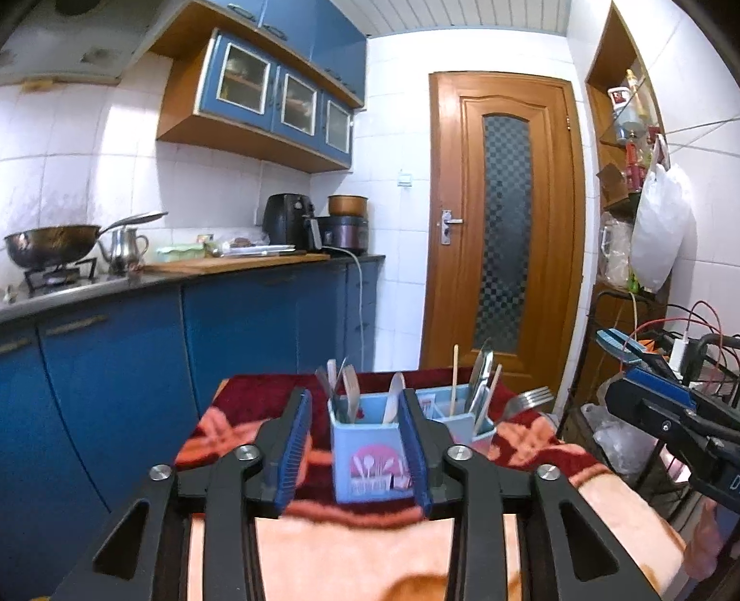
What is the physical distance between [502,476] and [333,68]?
1.737 m

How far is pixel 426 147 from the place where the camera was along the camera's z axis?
1522mm

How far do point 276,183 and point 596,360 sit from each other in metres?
1.706

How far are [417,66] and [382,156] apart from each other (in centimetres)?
67.7

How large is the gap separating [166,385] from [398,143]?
1.642m

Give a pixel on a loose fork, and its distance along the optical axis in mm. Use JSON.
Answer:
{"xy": [528, 402], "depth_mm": 295}

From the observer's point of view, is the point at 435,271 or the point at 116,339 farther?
the point at 435,271

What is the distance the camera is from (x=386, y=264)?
174.3 centimetres

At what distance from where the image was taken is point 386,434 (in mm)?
263

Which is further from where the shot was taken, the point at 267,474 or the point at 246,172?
the point at 246,172

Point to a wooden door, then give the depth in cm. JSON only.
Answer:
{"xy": [504, 219], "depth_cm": 139.4}

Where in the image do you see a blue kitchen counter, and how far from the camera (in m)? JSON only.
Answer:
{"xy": [169, 282], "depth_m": 0.586}

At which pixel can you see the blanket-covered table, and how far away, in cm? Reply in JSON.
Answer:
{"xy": [364, 529], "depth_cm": 23.4}

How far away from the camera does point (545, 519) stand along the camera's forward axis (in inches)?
1.83

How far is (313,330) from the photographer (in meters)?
1.194

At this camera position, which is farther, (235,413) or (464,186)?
(464,186)

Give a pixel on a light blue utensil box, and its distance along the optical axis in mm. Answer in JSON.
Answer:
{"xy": [371, 454], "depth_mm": 266}

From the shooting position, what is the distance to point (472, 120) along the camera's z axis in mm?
1328

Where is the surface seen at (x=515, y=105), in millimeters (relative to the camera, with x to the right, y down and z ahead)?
(803, -1076, 1235)

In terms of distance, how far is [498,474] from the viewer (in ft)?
0.226

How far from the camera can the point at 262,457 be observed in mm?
69

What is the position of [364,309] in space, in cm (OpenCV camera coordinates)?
(-2.9, 5.2, 164.8)
